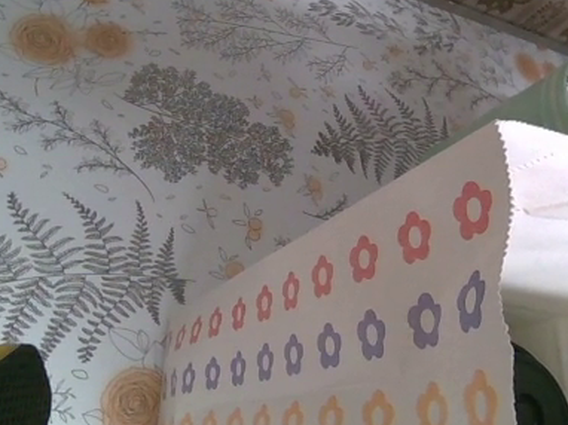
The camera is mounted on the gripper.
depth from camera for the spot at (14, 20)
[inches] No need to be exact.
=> 15 in, roughly.
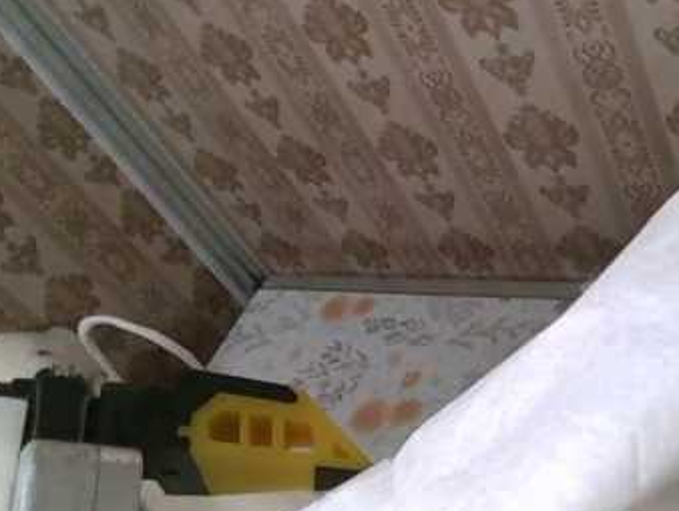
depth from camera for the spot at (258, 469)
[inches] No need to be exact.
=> 10 in, roughly.
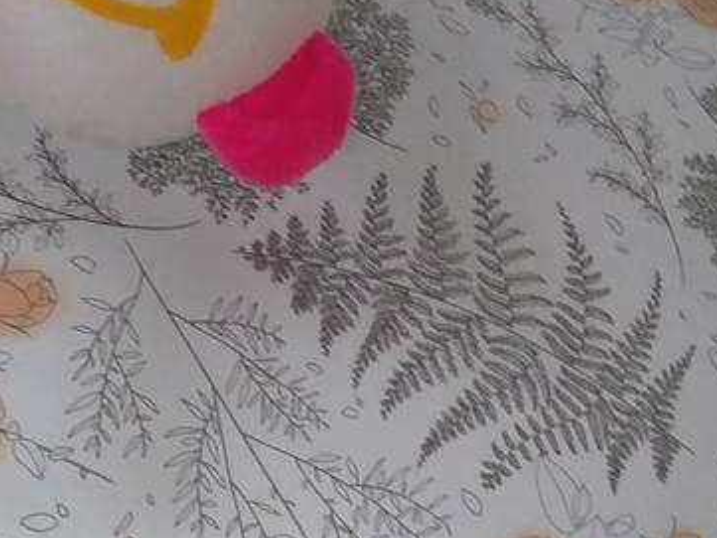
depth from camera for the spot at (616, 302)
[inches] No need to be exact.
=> 10 in, roughly.
